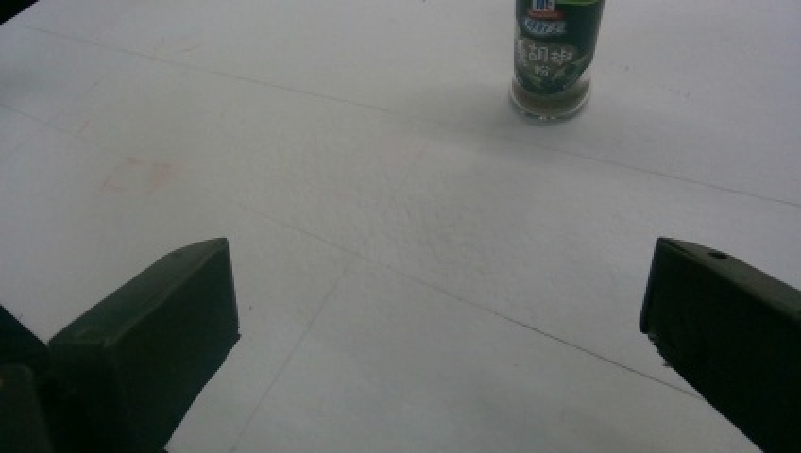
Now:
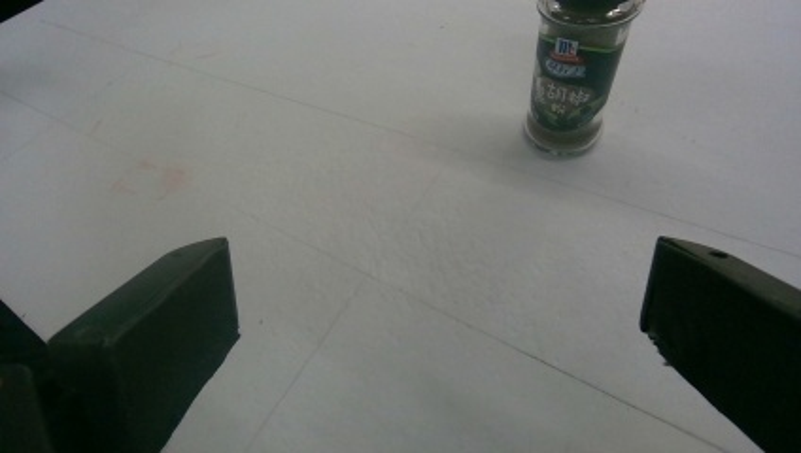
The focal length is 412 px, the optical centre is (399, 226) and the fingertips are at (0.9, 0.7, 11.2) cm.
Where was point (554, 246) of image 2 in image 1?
[545, 213]
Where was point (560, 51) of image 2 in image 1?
[537, 8]
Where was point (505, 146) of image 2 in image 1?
[491, 115]
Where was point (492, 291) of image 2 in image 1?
[482, 262]
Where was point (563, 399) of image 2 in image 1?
[557, 366]
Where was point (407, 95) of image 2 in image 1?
[390, 71]
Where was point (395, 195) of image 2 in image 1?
[381, 173]
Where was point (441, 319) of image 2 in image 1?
[430, 294]
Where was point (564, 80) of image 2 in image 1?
[545, 39]
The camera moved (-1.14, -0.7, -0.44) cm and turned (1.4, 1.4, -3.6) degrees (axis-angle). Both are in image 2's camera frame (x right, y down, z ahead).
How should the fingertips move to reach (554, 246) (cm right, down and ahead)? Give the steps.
Match in image 1: (545, 213)
Lens distortion: small
With the camera's turn undone = (545, 213) rotated by (-1.4, -1.4, 3.6) degrees = (534, 232)
Disparity in x = 534 - 554 = -20 px
Pixels from centre = 534 - 399 = 135 px
Depth = (focal length * move right - pixels from centre * move ahead) / disparity = (412 * (-1.14) - 135 * (-0.44)) / (-20) = (-469.68 - (-59.4)) / (-20) = -410.28 / (-20) = 20.5 cm
Right of the camera = (x - centre x) * depth / focal length = (554 - 399) * 20.5 / 412 = 7.7 cm
Down from the camera = (y - centre y) * depth / focal length = (246 - 226) * 20.5 / 412 = 1.0 cm
From the fingertips = (right, down, depth) - fingertips = (7.7, 1.0, 20.5) - (0.9, 0.7, 11.2) = (6.8, 0.3, 9.3) cm
Would closing now pinch that exact spot? no
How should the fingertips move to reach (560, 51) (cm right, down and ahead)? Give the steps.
Match in image 1: (537, 8)
Lens distortion: small
With the camera's turn undone = (537, 8) rotated by (-1.4, -1.4, 3.6) degrees = (537, 31)
Disparity in x = 537 - 560 = -23 px
Pixels from centre = 537 - 399 = 138 px
Depth = (focal length * move right - pixels from centre * move ahead) / disparity = (412 * (-1.14) - 138 * (-0.44)) / (-23) = (-469.68 - (-60.72)) / (-23) = -408.96 / (-23) = 17.8 cm
Right of the camera = (x - centre x) * depth / focal length = (560 - 399) * 17.8 / 412 = 7.0 cm
Down from the camera = (y - centre y) * depth / focal length = (51 - 226) * 17.8 / 412 = -7.6 cm
From the fingertips = (right, down, depth) - fingertips = (7.0, -7.6, 17.8) - (0.9, 0.7, 11.2) = (6.1, -8.3, 6.6) cm
Would closing now pinch that exact spot? no
